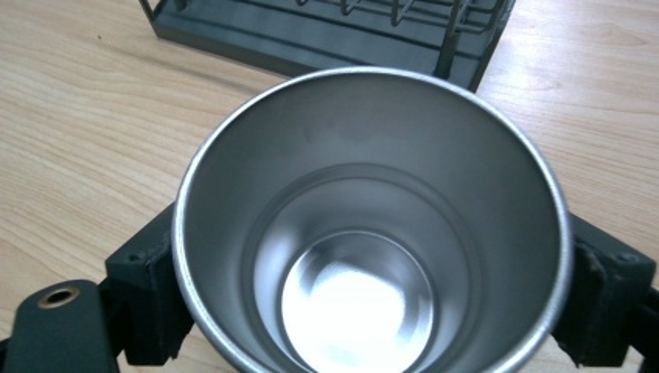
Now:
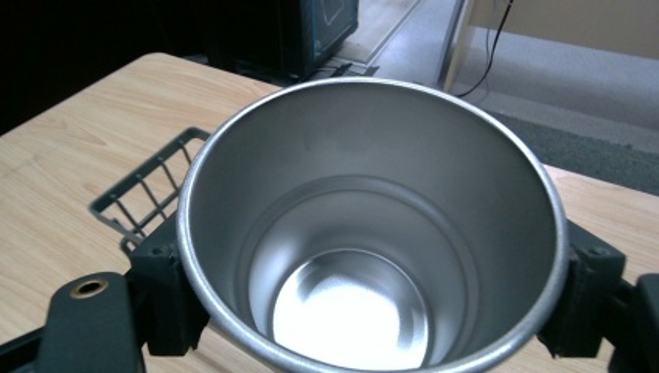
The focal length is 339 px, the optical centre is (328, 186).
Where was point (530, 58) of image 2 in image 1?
out of view
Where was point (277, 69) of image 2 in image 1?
out of view
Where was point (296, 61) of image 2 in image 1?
out of view
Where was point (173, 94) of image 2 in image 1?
out of view
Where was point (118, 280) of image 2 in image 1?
on the gripper
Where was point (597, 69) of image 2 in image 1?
out of view
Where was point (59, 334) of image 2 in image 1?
on the gripper
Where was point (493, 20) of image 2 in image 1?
out of view
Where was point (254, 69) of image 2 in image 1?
out of view
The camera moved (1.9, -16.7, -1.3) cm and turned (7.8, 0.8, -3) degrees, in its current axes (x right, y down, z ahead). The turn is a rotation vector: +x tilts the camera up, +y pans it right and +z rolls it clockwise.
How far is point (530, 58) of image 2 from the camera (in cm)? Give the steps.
In image 1: out of view, so can't triangulate
Estimated depth ≈ 186.9 cm
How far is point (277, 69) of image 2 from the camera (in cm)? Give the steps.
In image 1: out of view, so can't triangulate
Estimated depth ≈ 159.6 cm
